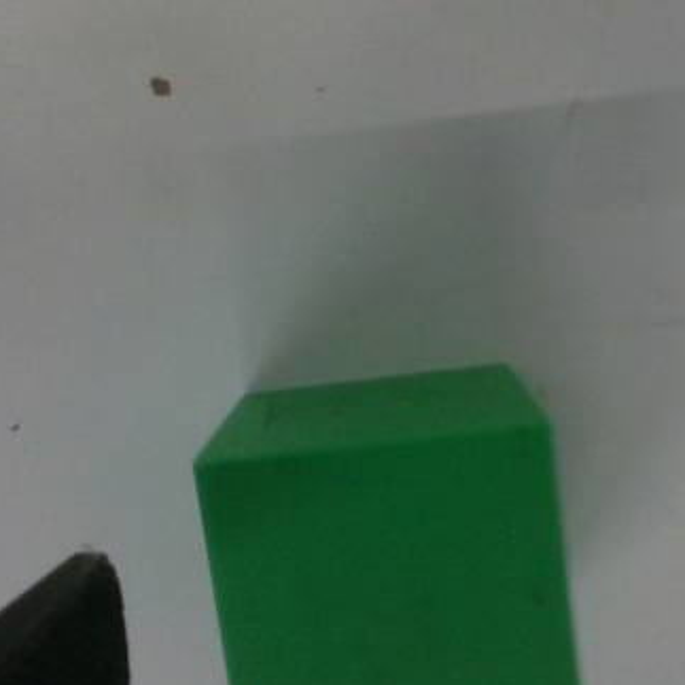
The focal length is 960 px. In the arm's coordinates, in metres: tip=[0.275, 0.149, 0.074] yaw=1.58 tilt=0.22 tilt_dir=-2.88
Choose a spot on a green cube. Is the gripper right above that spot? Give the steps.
Green cube: pixel (378, 480)
Going straight down, the gripper lands at: (416, 597)
Gap right in the picture ~ -0.005 m
Gap up in the picture ~ 0.017 m
Picture right, in the arm's axes = (cos(yaw), sin(yaw)) = (cos(1.58), sin(1.58)) = (-0.009, 1.000)
Picture up, in the arm's axes = (-sin(yaw), cos(yaw)) = (-1.000, -0.009)
Move = gap right * picture right + gap up * picture up = -0.005 * (-0.009, 1.000) + 0.017 * (-1.000, -0.009) = (-0.017, -0.005) m
New position = tip + move = (0.275, 0.149) + (-0.017, -0.005) = (0.258, 0.144) m
Distance to move = sqrt((-0.017)**2 + (-0.005)**2) = 0.018 m
Lined up (within 0.02 m)? 0.018 < 0.02, so yes
